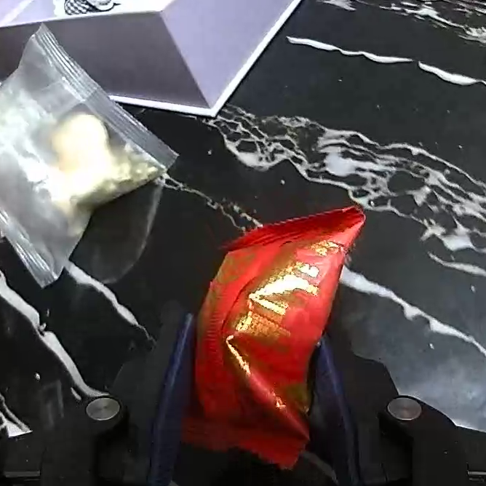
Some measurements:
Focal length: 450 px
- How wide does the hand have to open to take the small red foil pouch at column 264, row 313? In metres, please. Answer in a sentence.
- Measured across, the small red foil pouch at column 264, row 313 comes to 0.029 m.
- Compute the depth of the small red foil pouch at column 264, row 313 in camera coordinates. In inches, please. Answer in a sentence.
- The distance from the camera to the small red foil pouch at column 264, row 313 is 4.0 in.
